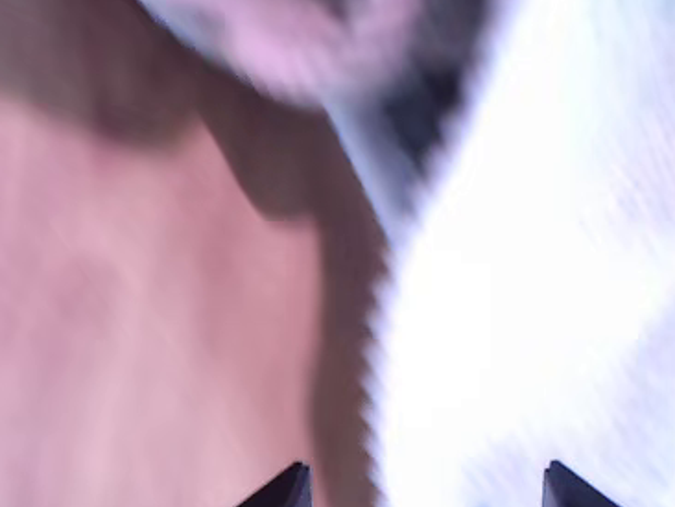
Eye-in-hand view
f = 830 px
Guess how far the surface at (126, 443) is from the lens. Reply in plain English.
The range from the camera to the surface at (126, 443) is 15.3 centimetres.
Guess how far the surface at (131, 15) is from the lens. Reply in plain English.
The range from the camera to the surface at (131, 15) is 17.4 centimetres.
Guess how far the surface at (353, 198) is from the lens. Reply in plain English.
The range from the camera to the surface at (353, 198) is 18.8 centimetres.
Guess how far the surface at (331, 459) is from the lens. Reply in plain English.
The range from the camera to the surface at (331, 459) is 17.1 centimetres.
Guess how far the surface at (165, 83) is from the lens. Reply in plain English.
The range from the camera to the surface at (165, 83) is 17.4 centimetres.
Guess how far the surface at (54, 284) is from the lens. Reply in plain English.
The range from the camera to the surface at (54, 284) is 15.4 centimetres.
